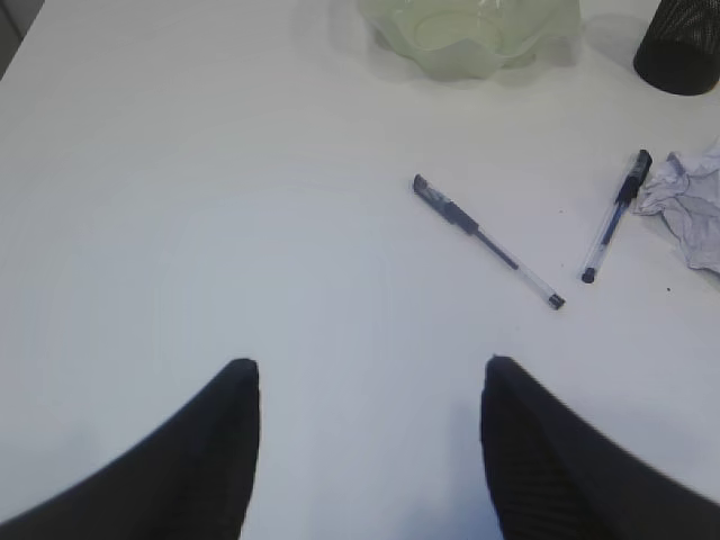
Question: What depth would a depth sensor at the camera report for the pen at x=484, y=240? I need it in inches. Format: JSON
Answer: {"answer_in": 16.4}

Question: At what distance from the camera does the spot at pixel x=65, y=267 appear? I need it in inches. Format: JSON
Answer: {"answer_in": 15.9}

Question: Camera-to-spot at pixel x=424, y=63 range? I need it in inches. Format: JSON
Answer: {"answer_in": 21.2}

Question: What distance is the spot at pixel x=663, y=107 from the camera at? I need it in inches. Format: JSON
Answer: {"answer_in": 20.3}

